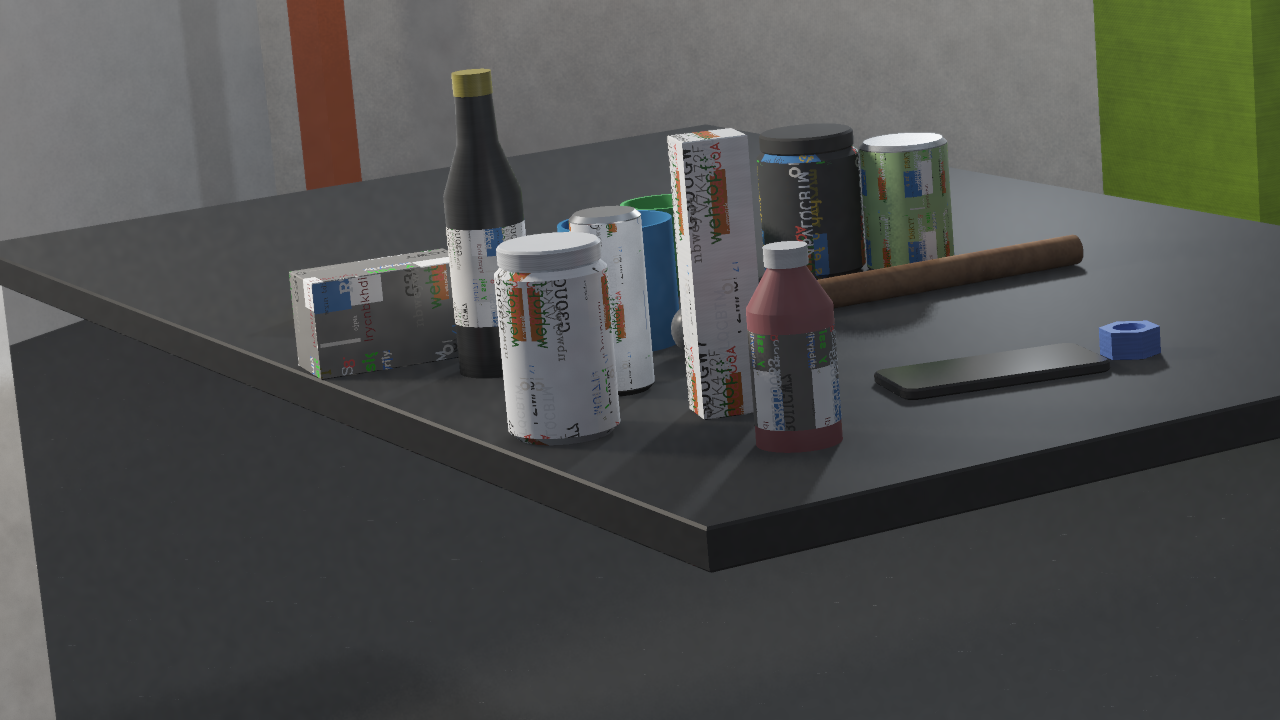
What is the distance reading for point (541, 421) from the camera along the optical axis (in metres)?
2.326

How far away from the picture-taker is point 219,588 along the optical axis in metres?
4.583

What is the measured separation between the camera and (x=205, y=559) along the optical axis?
4736mm

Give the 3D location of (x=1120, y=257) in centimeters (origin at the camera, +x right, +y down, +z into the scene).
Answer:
(40.2, -8.6, 281.5)

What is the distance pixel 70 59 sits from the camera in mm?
6486

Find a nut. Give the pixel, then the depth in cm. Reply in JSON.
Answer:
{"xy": [1129, 340], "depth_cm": 244.0}

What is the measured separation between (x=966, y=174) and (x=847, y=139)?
48.7 cm

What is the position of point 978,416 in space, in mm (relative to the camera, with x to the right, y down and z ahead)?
(233, 39, 2314)

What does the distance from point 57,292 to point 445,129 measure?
12.272 feet

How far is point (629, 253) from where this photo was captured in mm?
2443

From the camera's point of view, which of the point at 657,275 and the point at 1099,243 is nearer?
the point at 657,275

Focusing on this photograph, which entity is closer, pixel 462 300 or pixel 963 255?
pixel 462 300

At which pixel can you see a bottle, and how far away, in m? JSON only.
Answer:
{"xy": [793, 355], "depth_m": 2.243}

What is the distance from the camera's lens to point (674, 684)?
4.006 meters

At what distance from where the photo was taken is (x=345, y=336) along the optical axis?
2.604 m

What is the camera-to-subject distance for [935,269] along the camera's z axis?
8.955 feet

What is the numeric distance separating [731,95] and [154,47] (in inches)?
46.04

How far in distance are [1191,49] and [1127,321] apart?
98.11 inches
